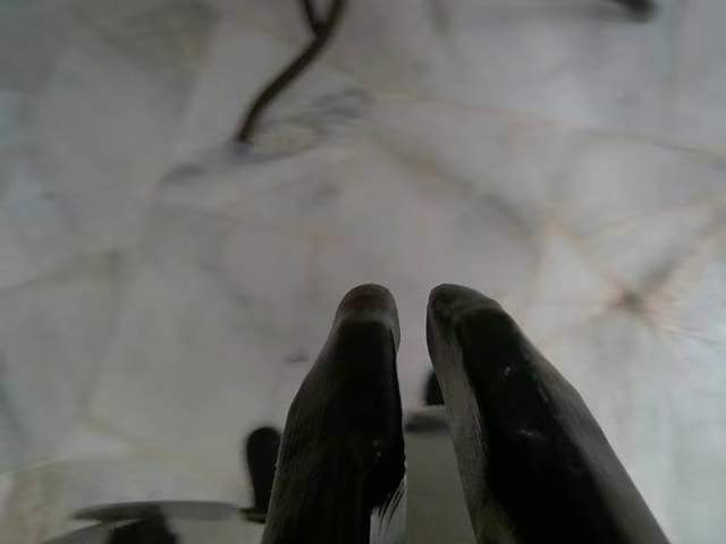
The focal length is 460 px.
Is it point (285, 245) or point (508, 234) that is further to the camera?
point (285, 245)

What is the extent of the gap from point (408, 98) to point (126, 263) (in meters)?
0.588

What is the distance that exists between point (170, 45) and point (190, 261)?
424 millimetres

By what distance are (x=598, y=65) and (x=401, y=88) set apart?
33.3cm

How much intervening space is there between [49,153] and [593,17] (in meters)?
1.045

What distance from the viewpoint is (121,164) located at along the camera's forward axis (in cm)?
85.4

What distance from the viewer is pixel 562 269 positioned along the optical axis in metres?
0.622

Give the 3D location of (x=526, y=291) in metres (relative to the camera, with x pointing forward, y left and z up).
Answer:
(0.625, -0.224, -0.035)

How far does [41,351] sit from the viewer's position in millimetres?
839

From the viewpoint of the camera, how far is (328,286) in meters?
0.730

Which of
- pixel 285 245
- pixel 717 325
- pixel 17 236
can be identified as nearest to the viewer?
pixel 717 325

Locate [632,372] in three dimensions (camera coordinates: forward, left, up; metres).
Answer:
(0.587, -0.348, -0.138)

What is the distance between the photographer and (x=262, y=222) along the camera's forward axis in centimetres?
79.1

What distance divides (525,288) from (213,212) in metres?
0.538

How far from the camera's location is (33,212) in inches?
34.62

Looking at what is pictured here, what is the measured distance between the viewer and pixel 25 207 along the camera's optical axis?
884 millimetres

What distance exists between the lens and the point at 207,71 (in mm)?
848

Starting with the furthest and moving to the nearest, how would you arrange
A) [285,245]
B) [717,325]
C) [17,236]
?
[17,236] > [285,245] > [717,325]

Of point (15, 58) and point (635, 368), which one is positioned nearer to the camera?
point (635, 368)

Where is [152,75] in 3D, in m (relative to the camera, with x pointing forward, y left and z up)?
(0.868, 0.403, 0.365)

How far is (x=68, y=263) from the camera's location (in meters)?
0.850

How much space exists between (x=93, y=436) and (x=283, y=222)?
19.52 inches

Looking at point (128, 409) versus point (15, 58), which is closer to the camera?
point (128, 409)
